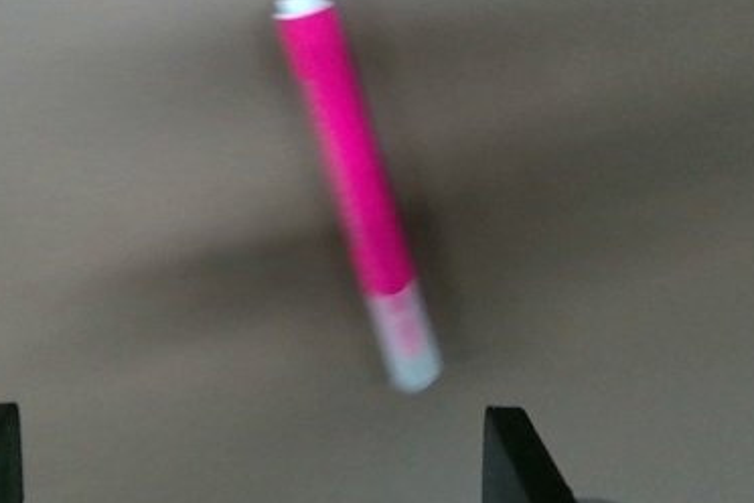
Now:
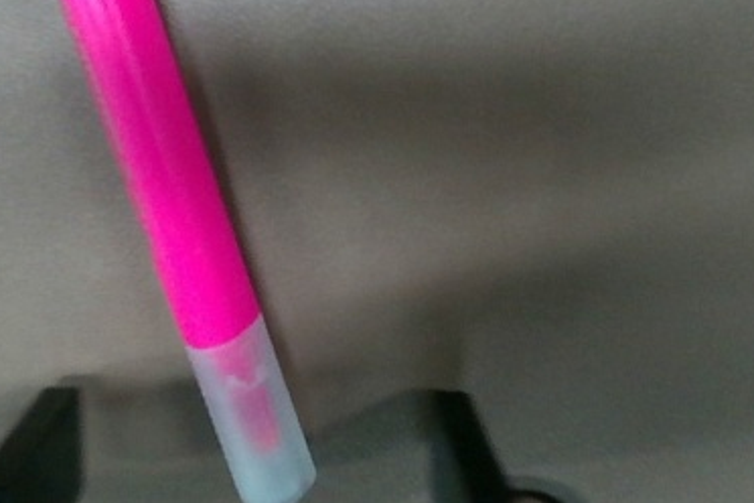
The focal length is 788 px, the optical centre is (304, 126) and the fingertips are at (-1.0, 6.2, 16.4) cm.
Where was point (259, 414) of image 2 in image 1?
[409, 334]
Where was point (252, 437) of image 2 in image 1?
[404, 346]
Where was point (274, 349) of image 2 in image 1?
[422, 297]
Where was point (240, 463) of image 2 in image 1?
[395, 360]
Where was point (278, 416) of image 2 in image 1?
[421, 336]
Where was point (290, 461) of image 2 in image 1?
[427, 361]
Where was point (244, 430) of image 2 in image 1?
[399, 343]
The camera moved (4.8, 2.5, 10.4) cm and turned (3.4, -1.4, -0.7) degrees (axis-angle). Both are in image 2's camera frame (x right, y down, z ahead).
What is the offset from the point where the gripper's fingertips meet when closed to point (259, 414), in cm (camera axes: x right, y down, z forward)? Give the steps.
Match in image 1: (409, 334)
Lens distortion: small
Without the rotation = (409, 334) rotated by (-3.4, 1.4, 0.7) degrees = (428, 387)
Disparity in x = 428 - 259 = 169 px
Pixels from centre = 428 - 304 = 124 px
Depth = (focal length × move right - pixels from centre × move ahead) / disparity = (788 × 4.8 - 124 × 10.4) / 169 = (3782.4 - 1289.6) / 169 = 2492.8 / 169 = 14.8 cm
Right of the camera = (x - centre x) × depth / focal length = (259 - 304) × 14.8 / 788 = -0.8 cm
Down from the camera = (y - centre y) × depth / focal length = (414 - 126) × 14.8 / 788 = 5.4 cm
Offset = (right, down, depth) - fingertips = (-0.8, 5.4, 14.8) - (-1.0, 6.2, 16.4) = (0.2, -0.8, -1.6) cm
Between the fingers? yes
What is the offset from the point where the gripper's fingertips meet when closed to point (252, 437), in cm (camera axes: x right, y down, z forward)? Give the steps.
Match in image 1: (404, 346)
Lens distortion: small
Without the rotation = (404, 346) rotated by (-3.4, 1.4, 0.7) degrees = (423, 400)
Disparity in x = 423 - 252 = 171 px
Pixels from centre = 423 - 304 = 119 px
Depth = (focal length × move right - pixels from centre × move ahead) / disparity = (788 × 4.8 - 119 × 10.4) / 171 = (3782.4 - 1237.6) / 171 = 2544.8 / 171 = 14.9 cm
Right of the camera = (x - centre x) × depth / focal length = (252 - 304) × 14.9 / 788 = -1.0 cm
Down from the camera = (y - centre y) × depth / focal length = (437 - 126) × 14.9 / 788 = 5.9 cm
Offset = (right, down, depth) - fingertips = (-1.0, 5.9, 14.9) - (-1.0, 6.2, 16.4) = (0.0, -0.3, -1.5) cm
Between the fingers? yes
